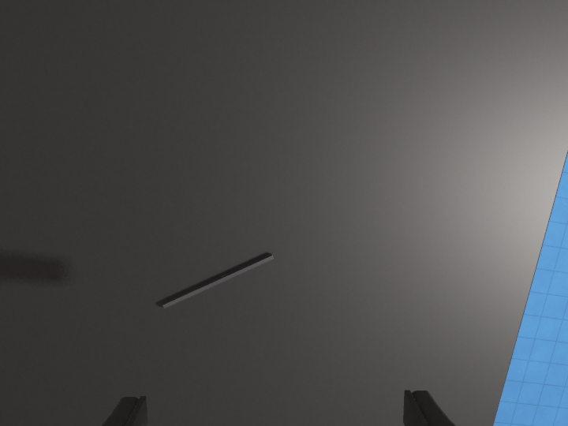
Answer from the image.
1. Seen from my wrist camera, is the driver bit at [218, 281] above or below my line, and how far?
0.4 inches up
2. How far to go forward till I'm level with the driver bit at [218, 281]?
~3.6 inches
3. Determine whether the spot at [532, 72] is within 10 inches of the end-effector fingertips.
yes
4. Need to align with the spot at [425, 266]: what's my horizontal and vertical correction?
3.1 inches right / 0.5 inches up
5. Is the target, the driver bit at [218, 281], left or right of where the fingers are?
left
